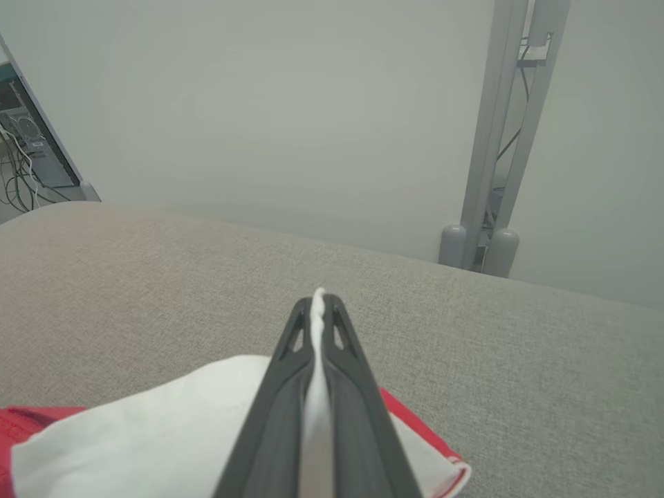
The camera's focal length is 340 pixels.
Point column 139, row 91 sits 67.7 centimeters from the camera.
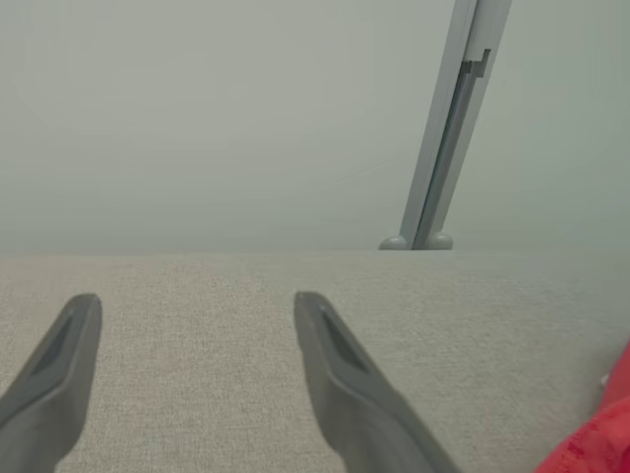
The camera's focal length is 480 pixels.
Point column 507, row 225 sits 84.5 centimeters from the camera.
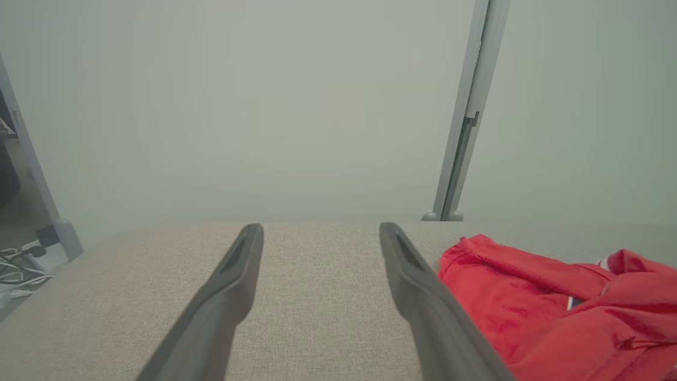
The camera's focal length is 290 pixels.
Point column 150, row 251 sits 38.7 centimeters from the camera.
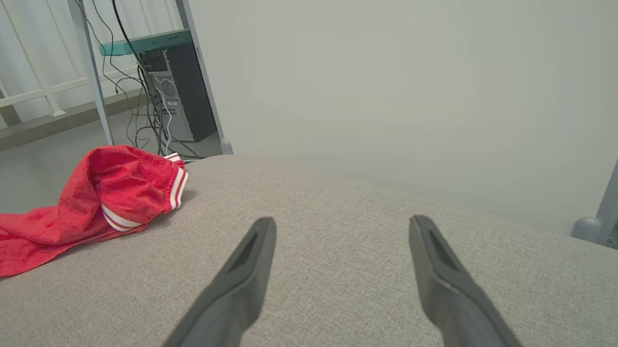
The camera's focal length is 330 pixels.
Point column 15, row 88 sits 213.0 centimeters from the camera.
